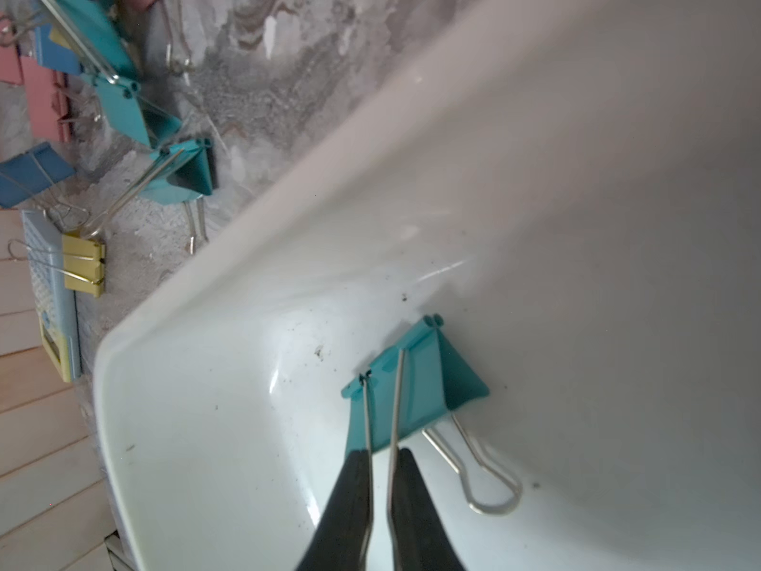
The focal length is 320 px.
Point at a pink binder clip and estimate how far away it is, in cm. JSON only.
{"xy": [46, 82], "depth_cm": 23.2}
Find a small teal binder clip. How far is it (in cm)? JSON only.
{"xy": [421, 371], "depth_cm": 9.8}
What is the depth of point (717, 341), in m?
0.068
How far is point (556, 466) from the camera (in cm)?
9.0
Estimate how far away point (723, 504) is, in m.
0.072
